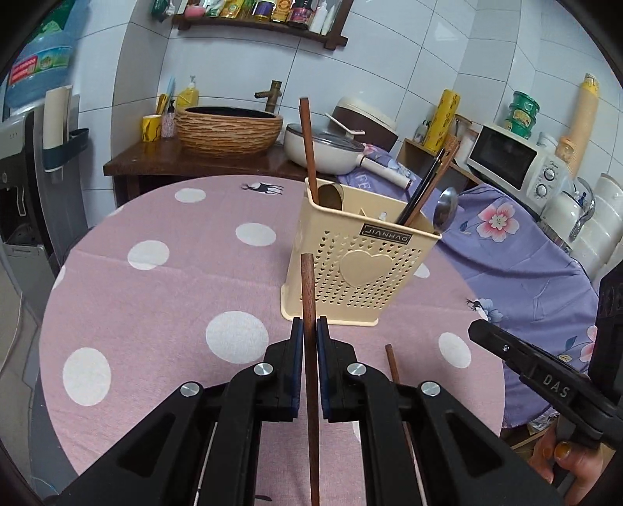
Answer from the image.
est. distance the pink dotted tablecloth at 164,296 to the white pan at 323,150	60.6 cm.
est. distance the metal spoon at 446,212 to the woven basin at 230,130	61.5 cm.
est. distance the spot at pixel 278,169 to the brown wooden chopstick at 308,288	64.9 cm.
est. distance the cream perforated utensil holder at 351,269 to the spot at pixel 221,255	20.3 cm.
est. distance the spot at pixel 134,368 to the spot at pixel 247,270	20.3 cm.
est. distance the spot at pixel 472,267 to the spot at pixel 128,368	83.3 cm.
